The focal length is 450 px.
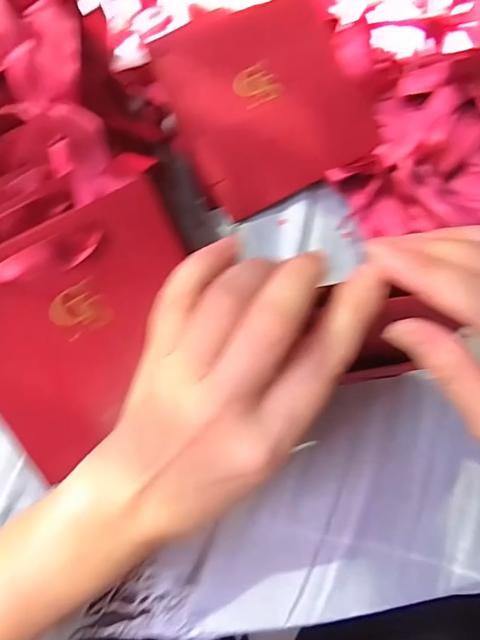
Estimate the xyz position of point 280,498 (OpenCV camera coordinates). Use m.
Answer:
(0.024, 0.108, 0.288)

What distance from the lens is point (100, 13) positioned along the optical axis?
290 millimetres

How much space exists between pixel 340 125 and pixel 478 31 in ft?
0.451

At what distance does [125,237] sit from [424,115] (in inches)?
9.86

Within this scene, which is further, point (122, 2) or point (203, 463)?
point (122, 2)

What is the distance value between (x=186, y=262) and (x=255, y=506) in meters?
0.178

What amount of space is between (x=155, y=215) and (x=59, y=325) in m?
0.085

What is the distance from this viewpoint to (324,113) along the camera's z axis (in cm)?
35.5

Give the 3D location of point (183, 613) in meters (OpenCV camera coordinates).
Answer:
(-0.032, 0.162, 0.260)

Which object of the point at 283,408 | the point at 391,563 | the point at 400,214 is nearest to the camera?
the point at 283,408

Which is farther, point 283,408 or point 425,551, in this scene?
point 425,551

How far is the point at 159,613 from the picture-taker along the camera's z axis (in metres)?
0.258

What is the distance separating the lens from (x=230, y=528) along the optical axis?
11.08 inches

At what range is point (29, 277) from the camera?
0.240 m

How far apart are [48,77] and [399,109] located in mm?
260

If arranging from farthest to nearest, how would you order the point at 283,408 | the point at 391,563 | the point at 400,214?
1. the point at 400,214
2. the point at 391,563
3. the point at 283,408

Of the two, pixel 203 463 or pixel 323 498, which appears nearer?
pixel 203 463

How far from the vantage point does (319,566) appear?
0.898 ft

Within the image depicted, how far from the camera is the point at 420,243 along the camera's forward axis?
0.593ft

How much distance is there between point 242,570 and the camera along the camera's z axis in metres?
0.273

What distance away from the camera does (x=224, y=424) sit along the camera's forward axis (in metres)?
0.160

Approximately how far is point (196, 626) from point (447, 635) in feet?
0.876

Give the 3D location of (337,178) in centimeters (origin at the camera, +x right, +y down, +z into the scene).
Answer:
(7.6, -11.2, 35.9)
